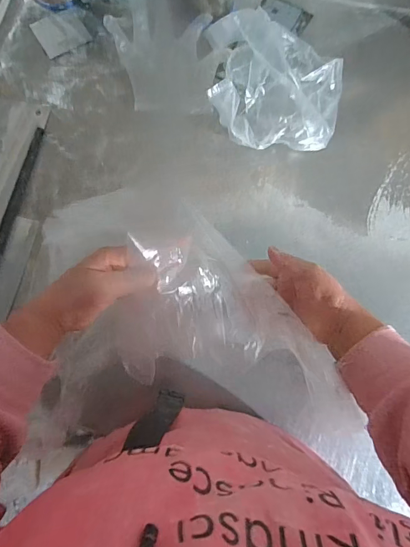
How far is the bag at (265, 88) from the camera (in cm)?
58.9
